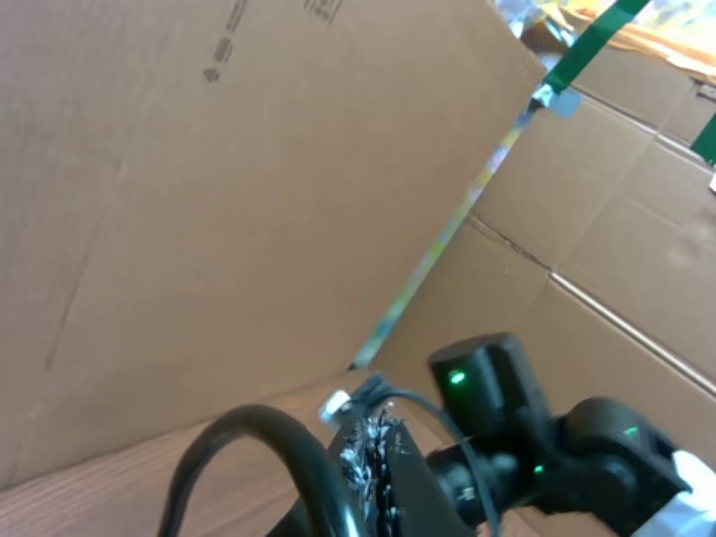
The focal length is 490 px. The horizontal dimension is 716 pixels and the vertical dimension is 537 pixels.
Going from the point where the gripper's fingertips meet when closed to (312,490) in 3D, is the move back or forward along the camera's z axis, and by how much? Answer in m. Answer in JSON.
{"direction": "back", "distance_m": 0.031}

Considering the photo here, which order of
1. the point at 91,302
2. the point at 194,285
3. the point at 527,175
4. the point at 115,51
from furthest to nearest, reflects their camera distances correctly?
1. the point at 527,175
2. the point at 194,285
3. the point at 91,302
4. the point at 115,51

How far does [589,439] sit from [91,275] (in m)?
0.461

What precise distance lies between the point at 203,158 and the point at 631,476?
454 mm

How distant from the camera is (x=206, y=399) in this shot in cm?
76.3

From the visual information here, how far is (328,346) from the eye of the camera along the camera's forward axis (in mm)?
967

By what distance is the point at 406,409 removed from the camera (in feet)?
3.636

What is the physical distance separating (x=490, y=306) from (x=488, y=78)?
1.493 ft

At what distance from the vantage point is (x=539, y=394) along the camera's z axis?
0.357 m

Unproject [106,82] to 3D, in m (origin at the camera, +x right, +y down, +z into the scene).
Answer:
(-0.198, -0.147, 0.389)

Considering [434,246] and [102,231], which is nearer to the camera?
[102,231]

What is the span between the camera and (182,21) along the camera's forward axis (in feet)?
1.314

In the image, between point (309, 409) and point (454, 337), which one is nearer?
point (309, 409)

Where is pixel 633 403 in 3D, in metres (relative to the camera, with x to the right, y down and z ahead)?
(0.503, 0.247, 0.857)

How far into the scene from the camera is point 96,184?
433 millimetres

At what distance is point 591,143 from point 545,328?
14.41 inches

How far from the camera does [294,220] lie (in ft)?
2.155

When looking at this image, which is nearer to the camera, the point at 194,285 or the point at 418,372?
the point at 194,285

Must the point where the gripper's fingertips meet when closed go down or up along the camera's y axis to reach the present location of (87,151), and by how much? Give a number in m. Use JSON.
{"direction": "up", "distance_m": 0.131}

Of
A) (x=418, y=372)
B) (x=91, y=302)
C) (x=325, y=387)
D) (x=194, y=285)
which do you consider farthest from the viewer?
(x=418, y=372)

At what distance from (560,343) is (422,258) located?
1.074 feet

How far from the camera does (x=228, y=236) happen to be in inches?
23.12

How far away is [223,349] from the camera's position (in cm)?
71.7

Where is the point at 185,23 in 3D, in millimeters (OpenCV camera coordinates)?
(-142, -202, 403)

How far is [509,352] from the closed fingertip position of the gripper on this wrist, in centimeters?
27.4

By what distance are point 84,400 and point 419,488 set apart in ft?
2.045

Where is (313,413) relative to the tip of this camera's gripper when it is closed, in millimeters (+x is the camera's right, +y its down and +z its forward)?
(-87, 247, 843)
